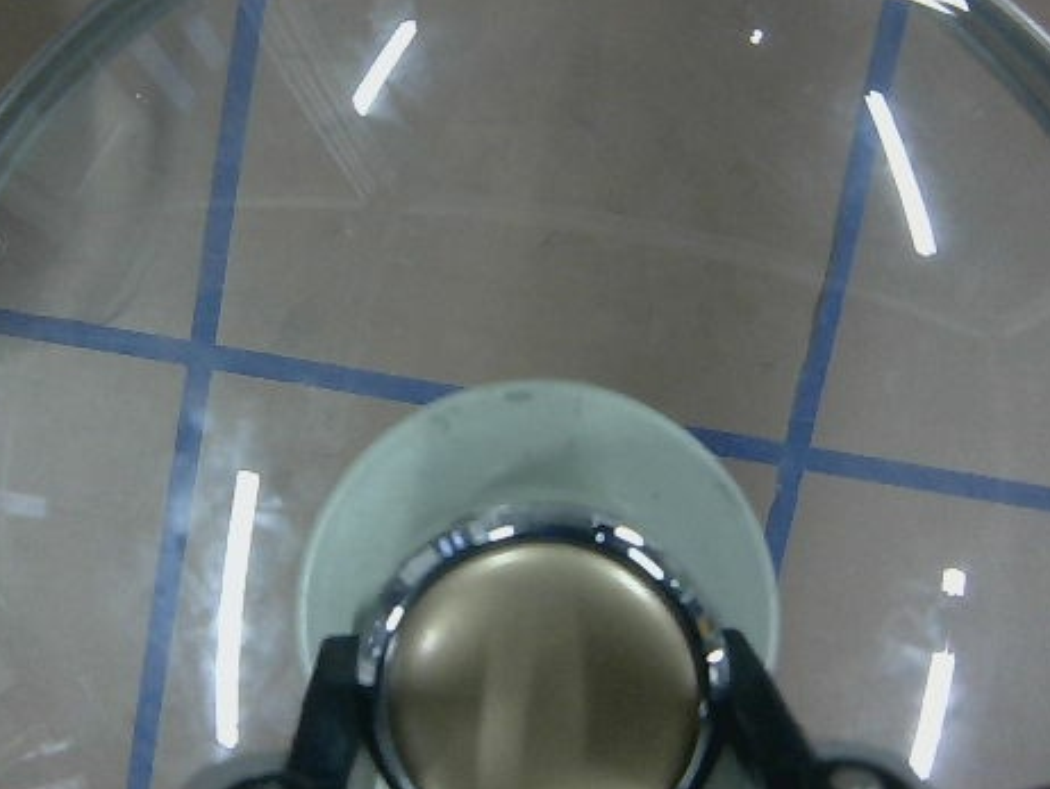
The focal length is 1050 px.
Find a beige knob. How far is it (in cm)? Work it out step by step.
Position in the image: (539, 690)
Edge pixels: (382, 694), (698, 694)
Span in the image = 698 - 382 = 316 px
Actual span ≈ 4.1 cm
Depth = focal length × actual span / span in the image = 1050 × 4.1 / 316 = 13.6 cm
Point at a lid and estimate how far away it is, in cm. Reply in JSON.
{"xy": [639, 121], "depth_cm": 37.8}
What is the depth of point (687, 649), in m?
0.137
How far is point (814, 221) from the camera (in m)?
0.403
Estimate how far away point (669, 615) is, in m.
0.138
